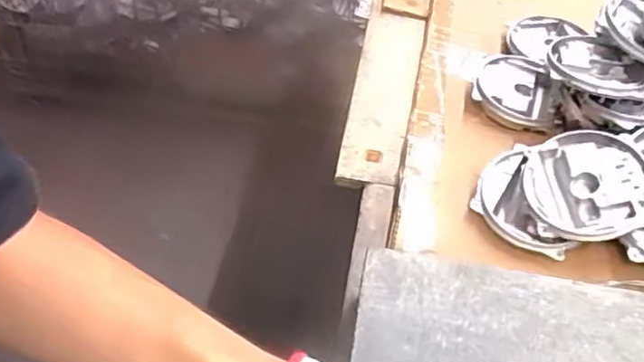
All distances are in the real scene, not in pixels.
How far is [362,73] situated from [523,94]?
0.623ft

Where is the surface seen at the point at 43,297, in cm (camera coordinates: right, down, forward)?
(-14.7, 6.1, 32.5)

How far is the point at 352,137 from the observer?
2.148 feet

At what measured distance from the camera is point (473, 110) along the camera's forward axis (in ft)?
2.271

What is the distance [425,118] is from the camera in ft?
2.231

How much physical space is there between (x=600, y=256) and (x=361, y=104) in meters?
0.298

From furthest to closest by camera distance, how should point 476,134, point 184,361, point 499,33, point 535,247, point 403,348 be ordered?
point 499,33 > point 476,134 > point 535,247 > point 403,348 > point 184,361

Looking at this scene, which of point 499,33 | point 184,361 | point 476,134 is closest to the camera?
point 184,361

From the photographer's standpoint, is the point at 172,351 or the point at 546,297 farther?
the point at 546,297

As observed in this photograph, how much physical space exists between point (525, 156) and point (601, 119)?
0.312 ft

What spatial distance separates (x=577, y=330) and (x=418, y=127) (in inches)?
11.94

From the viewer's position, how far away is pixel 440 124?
674mm

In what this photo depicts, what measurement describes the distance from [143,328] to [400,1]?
648 mm

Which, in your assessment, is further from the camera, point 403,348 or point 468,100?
point 468,100

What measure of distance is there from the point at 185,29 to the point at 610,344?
1.327 metres

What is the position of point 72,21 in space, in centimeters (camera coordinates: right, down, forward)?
(-62.7, -40.2, 156.1)

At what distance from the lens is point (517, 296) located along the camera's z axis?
0.446 metres

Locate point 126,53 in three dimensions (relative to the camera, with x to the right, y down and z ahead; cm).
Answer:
(-50.4, -32.8, 159.3)

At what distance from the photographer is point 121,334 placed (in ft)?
1.036

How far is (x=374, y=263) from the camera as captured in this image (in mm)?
455

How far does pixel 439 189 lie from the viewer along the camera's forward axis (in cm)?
59.6

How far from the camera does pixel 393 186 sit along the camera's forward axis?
0.610 m

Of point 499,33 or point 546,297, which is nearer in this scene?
point 546,297
